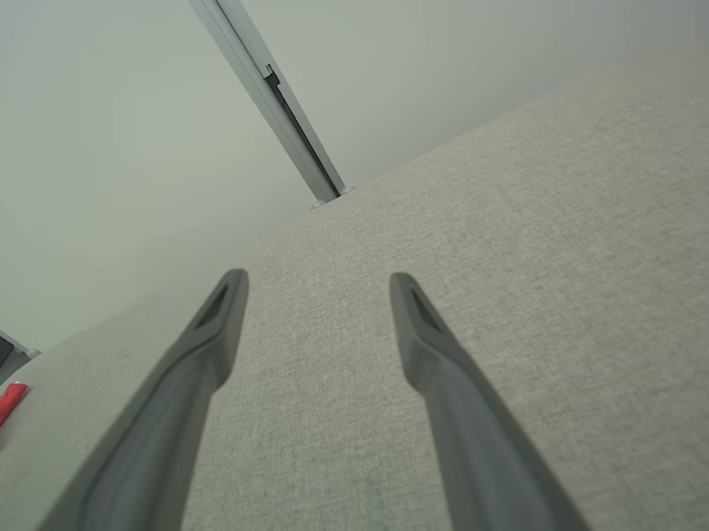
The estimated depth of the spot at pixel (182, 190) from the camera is 70 centimeters.
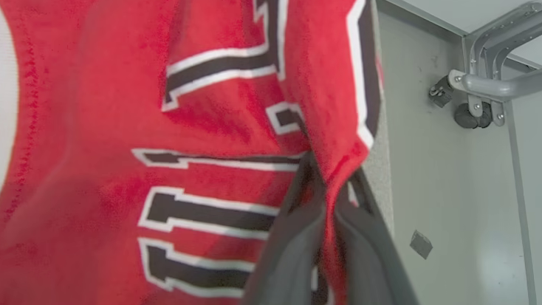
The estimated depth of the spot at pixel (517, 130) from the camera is 73 centimeters.
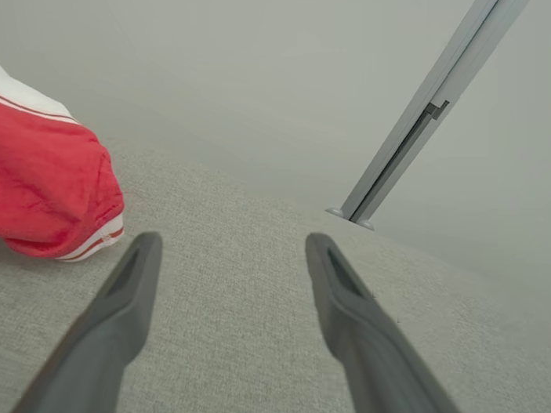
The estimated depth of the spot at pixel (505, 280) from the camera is 85 centimeters.
